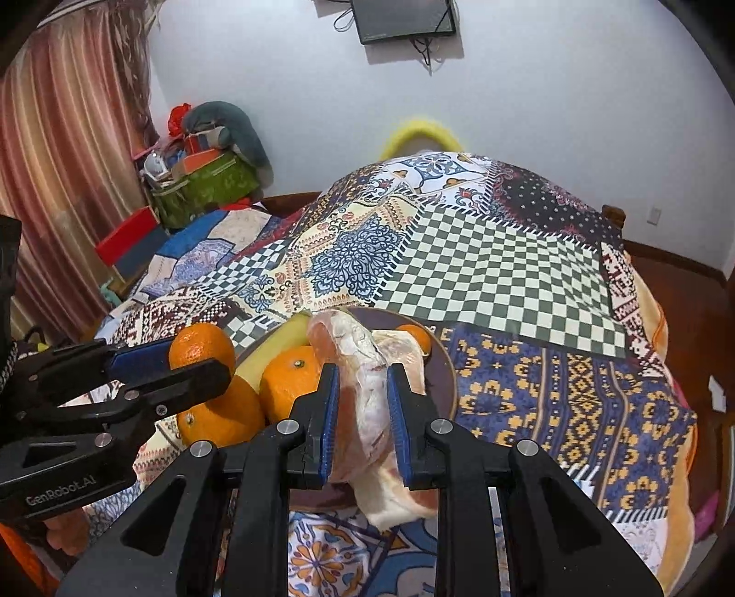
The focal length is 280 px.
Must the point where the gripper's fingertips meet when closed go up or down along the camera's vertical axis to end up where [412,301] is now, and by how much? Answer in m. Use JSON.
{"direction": "up", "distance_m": 0.040}

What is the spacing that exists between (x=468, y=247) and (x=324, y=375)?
28.1 cm

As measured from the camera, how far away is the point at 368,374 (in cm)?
13.0

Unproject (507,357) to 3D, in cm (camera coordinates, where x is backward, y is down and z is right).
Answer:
(-20.6, 4.3, 12.1)

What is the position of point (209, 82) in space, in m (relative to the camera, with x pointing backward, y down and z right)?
(-1.115, -1.315, -0.880)

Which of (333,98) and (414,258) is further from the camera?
(333,98)

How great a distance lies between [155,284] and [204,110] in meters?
1.127

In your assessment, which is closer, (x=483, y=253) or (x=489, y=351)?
(x=489, y=351)

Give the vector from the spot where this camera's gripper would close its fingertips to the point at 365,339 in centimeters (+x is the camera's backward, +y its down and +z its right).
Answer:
(-1.9, -1.8, 0.3)

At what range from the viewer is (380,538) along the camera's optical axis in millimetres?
124

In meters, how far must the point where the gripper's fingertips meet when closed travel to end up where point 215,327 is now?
0.078

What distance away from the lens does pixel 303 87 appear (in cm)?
106.0

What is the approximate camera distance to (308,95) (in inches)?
42.82

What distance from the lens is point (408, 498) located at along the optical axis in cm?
11.6

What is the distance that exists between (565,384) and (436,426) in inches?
6.64

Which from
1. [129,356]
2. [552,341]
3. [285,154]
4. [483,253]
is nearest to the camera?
[129,356]

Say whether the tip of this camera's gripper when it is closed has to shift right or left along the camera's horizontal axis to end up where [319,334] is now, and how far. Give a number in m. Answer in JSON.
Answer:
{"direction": "left", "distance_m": 0.024}

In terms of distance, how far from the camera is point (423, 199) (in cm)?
38.2

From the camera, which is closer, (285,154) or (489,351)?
(489,351)

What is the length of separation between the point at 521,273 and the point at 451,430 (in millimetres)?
249

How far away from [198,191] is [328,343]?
1.445 meters

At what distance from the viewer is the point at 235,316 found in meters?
0.304

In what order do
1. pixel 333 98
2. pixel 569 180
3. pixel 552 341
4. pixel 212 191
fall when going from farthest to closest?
1. pixel 212 191
2. pixel 333 98
3. pixel 569 180
4. pixel 552 341

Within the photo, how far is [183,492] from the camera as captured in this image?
5.2 cm

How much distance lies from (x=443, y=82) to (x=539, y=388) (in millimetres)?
1213

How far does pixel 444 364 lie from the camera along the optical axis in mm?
200

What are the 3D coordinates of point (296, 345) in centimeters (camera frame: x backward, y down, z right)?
(-22.9, 3.3, -5.1)
